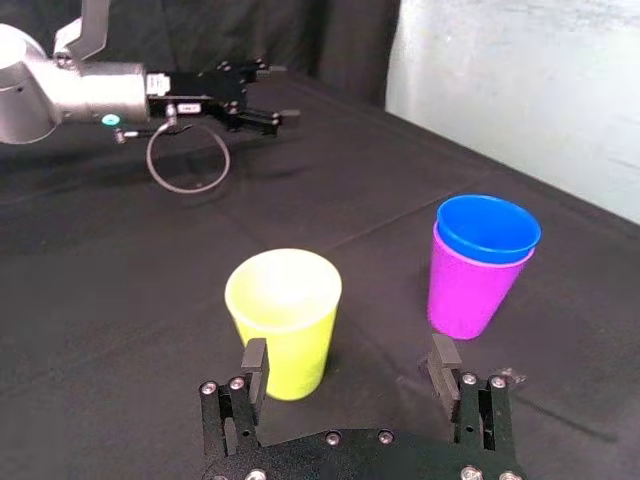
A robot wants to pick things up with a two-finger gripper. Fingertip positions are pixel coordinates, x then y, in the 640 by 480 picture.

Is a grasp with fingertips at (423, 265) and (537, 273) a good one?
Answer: Yes

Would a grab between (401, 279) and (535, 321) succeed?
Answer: No

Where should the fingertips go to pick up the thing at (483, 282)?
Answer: [[415, 238], [542, 276]]

